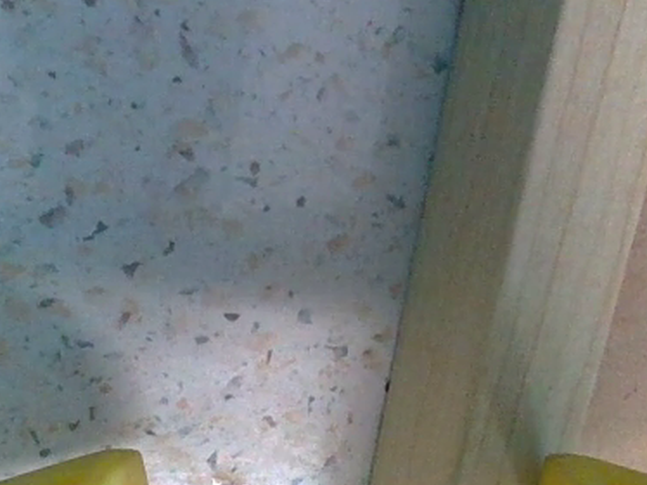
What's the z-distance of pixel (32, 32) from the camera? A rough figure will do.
Approximately 8 centimetres.
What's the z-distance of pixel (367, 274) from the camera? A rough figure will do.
Approximately 10 centimetres.
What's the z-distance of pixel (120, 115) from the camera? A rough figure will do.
Approximately 9 centimetres.
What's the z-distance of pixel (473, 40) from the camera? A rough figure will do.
Approximately 9 centimetres.
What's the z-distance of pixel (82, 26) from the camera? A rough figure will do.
Approximately 9 centimetres.
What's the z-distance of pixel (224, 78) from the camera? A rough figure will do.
Approximately 9 centimetres.
